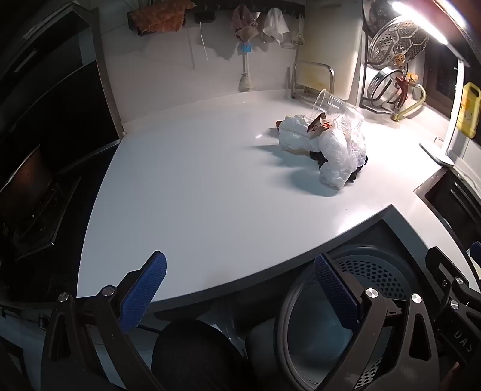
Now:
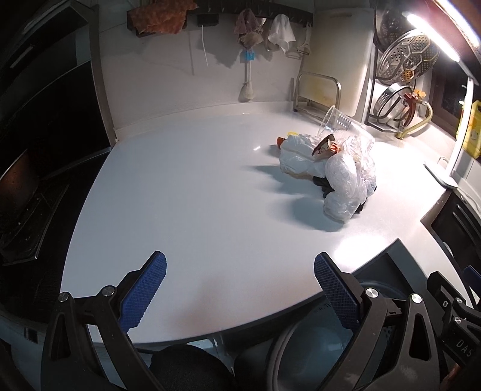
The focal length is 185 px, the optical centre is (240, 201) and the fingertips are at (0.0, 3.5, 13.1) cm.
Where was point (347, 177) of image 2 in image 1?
[338, 148]
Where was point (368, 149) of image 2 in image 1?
[357, 126]
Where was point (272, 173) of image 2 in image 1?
[272, 150]
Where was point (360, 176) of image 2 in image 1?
[351, 148]
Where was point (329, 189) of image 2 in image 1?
[323, 160]
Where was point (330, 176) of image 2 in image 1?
[324, 149]
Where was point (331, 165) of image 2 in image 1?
[323, 139]
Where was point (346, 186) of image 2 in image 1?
[337, 156]
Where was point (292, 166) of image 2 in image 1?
[290, 144]
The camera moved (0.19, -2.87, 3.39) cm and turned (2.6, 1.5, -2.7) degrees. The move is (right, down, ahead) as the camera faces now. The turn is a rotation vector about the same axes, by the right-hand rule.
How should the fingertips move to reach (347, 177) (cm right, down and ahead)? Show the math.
Match in image 1: (338, 148)
Lens distortion: too large to triangulate
Depth by eye ≈ 20.5 cm
Right of the camera ≈ 13.6 cm
Down from the camera ≈ -3.1 cm
Offset = (right, down, depth) − fingertips = (13.6, -3.1, 20.5) − (0.0, 3.5, 13.1) = (13.6, -6.6, 7.4) cm
Would closing now pinch that exact spot? no
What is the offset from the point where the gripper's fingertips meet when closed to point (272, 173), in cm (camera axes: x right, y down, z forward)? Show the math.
Match in image 1: (272, 150)
Lens distortion: too large to triangulate
Depth by eye ≈ 31.2 cm
Right of the camera ≈ 5.5 cm
Down from the camera ≈ -4.9 cm
Offset = (right, down, depth) − fingertips = (5.5, -4.9, 31.2) − (0.0, 3.5, 13.1) = (5.5, -8.4, 18.1) cm
Would closing now pinch that exact spot? no
